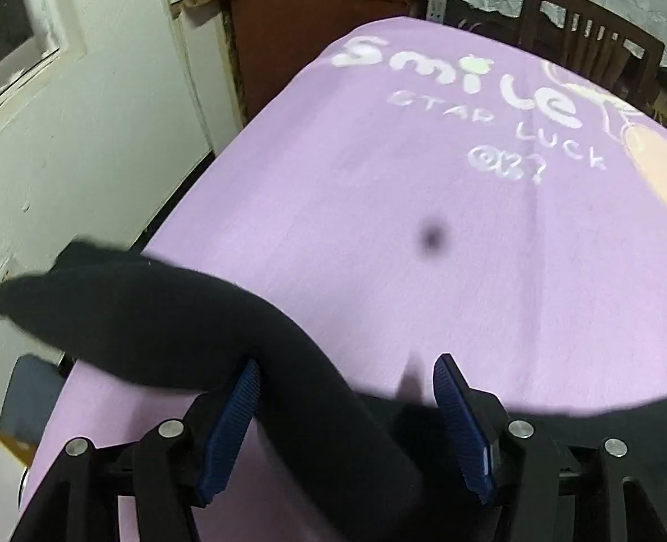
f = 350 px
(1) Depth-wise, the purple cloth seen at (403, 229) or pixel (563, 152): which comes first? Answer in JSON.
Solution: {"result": "purple cloth seen at (403, 229)"}
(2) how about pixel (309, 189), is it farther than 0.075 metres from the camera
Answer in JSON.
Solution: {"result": true}
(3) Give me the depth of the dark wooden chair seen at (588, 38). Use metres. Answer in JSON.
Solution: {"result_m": 0.443}
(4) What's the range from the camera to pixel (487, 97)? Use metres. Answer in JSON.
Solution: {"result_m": 0.247}
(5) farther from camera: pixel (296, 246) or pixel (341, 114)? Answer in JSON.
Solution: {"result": "pixel (341, 114)"}
